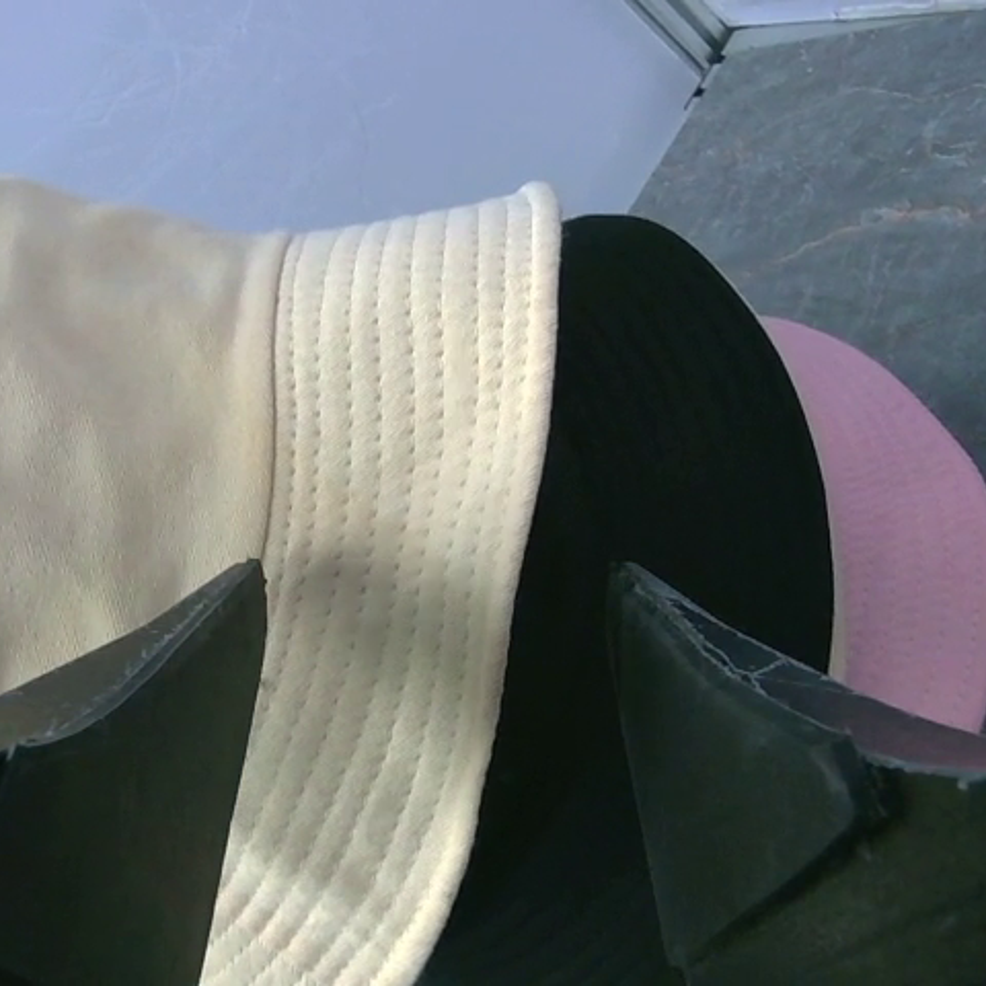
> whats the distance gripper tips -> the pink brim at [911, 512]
around 138 mm
